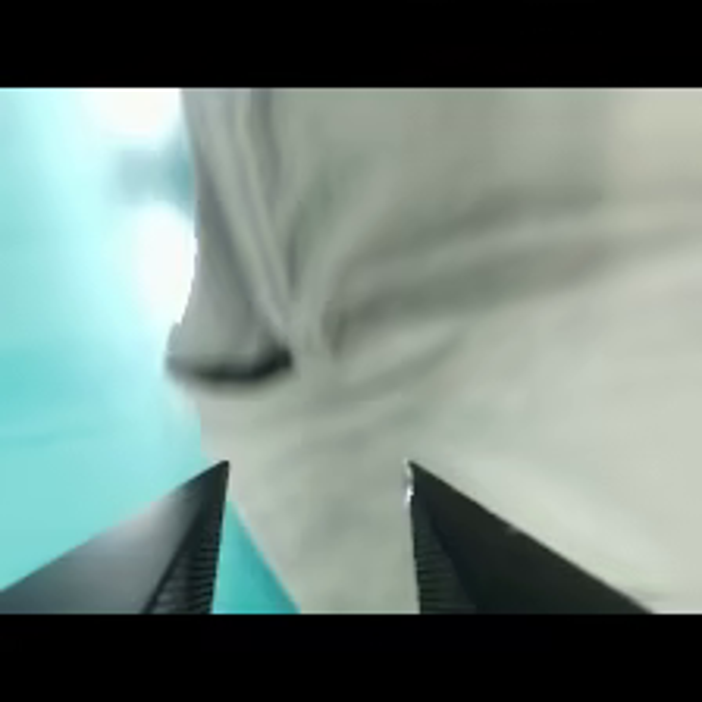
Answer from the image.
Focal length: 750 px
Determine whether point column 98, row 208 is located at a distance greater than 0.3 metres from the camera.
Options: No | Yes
No

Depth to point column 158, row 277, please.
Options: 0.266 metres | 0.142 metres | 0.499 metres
0.266 metres

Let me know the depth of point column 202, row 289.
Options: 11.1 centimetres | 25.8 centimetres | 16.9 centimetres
25.8 centimetres

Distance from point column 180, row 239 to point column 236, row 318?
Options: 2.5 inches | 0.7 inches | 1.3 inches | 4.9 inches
1.3 inches

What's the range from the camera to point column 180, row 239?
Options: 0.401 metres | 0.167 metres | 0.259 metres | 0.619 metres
0.259 metres

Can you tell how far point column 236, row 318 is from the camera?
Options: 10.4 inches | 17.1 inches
10.4 inches

